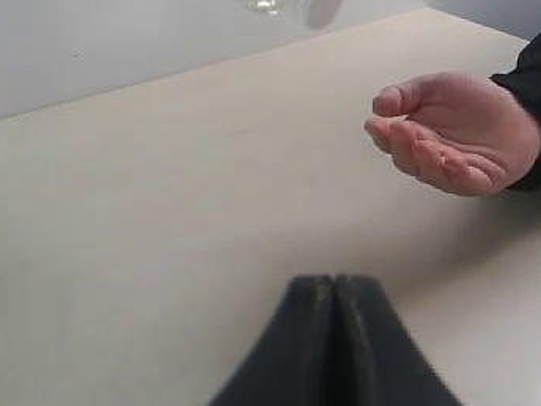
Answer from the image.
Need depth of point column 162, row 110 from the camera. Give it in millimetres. About 728 millimetres.
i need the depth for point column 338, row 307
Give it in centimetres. About 10.4 centimetres.
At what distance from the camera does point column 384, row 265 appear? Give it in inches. About 21.1 inches.
